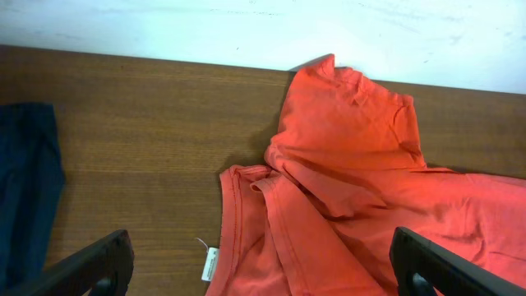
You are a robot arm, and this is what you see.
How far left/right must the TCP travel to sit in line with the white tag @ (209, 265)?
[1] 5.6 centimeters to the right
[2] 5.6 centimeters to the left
[2]
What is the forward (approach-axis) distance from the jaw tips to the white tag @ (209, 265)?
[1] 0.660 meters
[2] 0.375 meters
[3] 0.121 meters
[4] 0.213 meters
[3]
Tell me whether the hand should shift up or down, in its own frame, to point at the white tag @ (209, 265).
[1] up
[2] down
[2]
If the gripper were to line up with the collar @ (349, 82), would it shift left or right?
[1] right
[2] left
[1]
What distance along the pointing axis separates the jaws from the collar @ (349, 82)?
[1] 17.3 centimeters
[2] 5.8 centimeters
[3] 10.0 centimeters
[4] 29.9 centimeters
[4]
